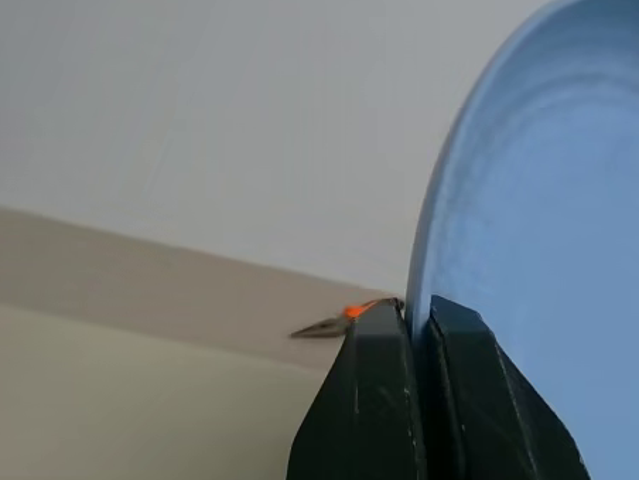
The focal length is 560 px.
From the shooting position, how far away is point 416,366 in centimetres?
8.2

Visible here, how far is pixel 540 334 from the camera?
12.5 centimetres

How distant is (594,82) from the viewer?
0.155 meters

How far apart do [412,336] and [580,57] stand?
0.110 m

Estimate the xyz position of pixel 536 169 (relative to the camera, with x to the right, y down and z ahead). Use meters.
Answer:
(0.055, -0.018, 0.139)

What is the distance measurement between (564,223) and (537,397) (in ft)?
0.273

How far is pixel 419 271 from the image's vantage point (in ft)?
0.309

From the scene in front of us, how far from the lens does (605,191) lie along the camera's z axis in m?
0.149

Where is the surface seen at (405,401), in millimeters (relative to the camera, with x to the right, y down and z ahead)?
(10, 19, 66)

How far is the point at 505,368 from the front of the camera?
0.233 ft

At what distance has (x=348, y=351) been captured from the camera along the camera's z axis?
0.076 metres

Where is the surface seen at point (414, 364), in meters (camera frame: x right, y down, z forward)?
(0.014, 0.019, 0.082)

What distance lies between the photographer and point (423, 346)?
0.269 feet

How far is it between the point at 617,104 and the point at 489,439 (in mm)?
134

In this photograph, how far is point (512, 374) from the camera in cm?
7.0
